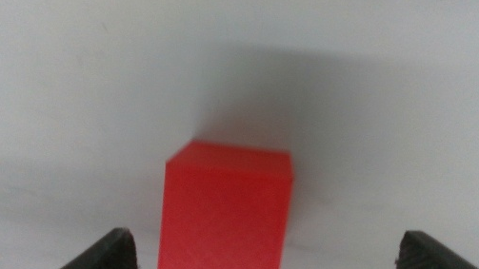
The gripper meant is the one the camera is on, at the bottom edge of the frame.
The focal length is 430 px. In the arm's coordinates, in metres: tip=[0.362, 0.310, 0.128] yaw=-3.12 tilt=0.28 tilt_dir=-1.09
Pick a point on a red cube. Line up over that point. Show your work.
Red cube: pixel (225, 213)
Spot straight below the gripper: (274, 217)
Error right in the image ≈ -0.018 m
Error up in the image ≈ 0.001 m
Image right, in the arm's axes = (cos(yaw), sin(yaw)) = (cos(-3.12), sin(-3.12)) = (-1.000, -0.022)
Image up, in the arm's axes = (-sin(yaw), cos(yaw)) = (0.022, -1.000)
Move = error right · image right + error up · image up = -0.018 · (-1.000, -0.022) + 0.001 · (0.022, -1.000) = (0.018, -0.001) m
Target = tip + move = (0.362, 0.310) + (0.018, -0.001) = (0.380, 0.309) m
Distance to move = √(0.018² + (-0.001)²) = 0.018 m
Already lined up (within 0.02 m)? 0.018 < 0.02, so yes
